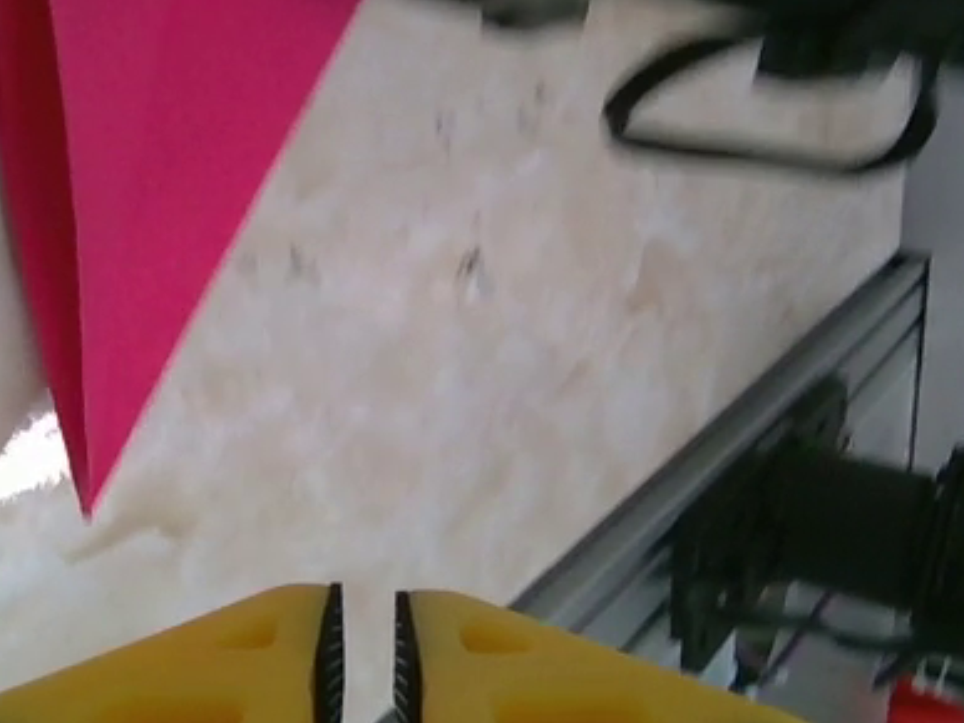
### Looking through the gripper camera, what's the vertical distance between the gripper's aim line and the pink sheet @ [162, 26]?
up 0.04 metres

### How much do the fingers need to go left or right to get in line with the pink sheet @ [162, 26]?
left 0.04 metres

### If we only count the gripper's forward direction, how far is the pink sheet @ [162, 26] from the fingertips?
0.10 metres

